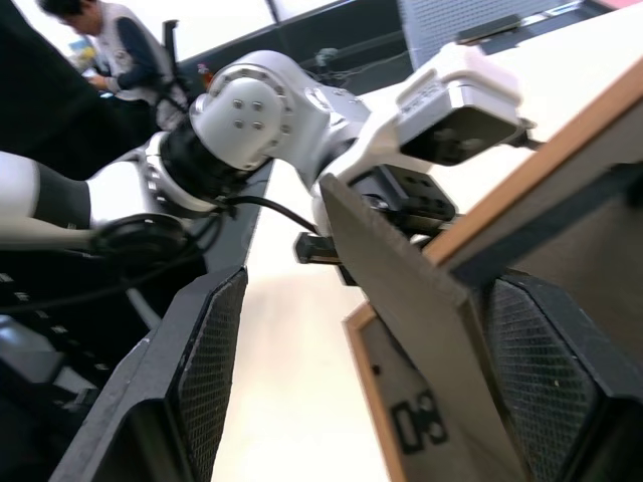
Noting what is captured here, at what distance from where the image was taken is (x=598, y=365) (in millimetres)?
61

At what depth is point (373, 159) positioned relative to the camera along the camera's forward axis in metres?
0.213

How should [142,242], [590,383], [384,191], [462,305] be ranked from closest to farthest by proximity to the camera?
[590,383] → [462,305] → [384,191] → [142,242]

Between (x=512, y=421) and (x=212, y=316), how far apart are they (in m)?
0.072

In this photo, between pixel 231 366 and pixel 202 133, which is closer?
pixel 231 366

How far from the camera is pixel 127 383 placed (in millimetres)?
61

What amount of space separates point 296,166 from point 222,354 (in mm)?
203

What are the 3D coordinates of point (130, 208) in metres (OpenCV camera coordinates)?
(-0.136, -0.024, 0.289)

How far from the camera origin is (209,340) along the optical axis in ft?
0.239

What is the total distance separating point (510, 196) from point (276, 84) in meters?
0.169

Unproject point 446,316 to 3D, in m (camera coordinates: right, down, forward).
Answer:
(0.030, 0.017, 0.090)

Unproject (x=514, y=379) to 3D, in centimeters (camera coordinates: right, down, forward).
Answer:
(4.3, 3.0, 8.5)

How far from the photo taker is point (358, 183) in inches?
8.90

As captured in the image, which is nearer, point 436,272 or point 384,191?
point 436,272

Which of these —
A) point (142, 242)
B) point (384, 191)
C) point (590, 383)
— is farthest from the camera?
point (142, 242)

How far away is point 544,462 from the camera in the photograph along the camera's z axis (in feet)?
0.243

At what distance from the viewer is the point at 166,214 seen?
30.1 centimetres

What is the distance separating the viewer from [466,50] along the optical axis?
164 millimetres

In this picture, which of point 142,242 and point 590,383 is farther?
point 142,242

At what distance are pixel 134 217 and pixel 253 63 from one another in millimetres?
137

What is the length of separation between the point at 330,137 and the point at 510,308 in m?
0.181

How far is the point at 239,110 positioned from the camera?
0.252m
